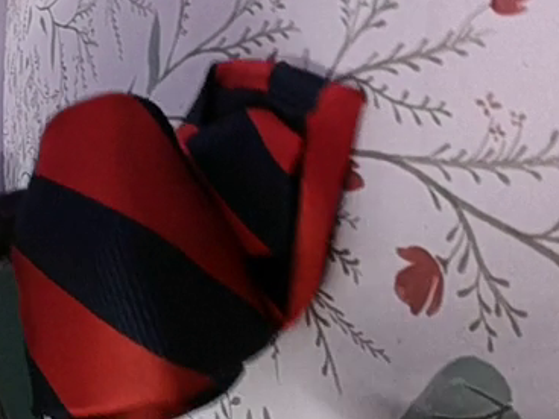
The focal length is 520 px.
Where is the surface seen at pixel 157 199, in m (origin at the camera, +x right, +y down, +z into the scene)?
(-0.022, -0.002, 0.092)

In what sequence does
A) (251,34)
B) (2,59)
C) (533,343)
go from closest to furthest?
(533,343) → (251,34) → (2,59)

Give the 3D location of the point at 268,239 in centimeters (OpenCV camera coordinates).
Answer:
(-0.2, 0.6, 10.0)

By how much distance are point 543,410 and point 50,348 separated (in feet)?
0.293

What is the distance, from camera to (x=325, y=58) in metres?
0.099

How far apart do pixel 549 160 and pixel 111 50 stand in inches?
7.47

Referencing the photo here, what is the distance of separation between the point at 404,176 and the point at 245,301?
3.7cm

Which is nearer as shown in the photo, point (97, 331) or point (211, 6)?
point (97, 331)

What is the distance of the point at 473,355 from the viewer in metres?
0.075

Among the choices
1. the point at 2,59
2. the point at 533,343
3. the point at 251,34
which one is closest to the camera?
the point at 533,343

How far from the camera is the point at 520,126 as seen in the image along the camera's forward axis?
0.067 m

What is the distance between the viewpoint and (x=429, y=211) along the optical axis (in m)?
0.081

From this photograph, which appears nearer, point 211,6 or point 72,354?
point 72,354

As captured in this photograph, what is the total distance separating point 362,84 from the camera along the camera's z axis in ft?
0.300

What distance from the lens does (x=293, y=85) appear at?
0.335 feet

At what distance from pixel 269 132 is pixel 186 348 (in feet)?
0.143

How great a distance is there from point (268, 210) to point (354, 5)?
1.66 inches

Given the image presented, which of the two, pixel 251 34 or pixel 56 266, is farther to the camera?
pixel 251 34

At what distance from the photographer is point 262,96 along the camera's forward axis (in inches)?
4.32

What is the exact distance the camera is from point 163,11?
16.1cm

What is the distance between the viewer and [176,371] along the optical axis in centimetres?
8.5

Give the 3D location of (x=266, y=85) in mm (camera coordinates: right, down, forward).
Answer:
(-3, -26, 109)
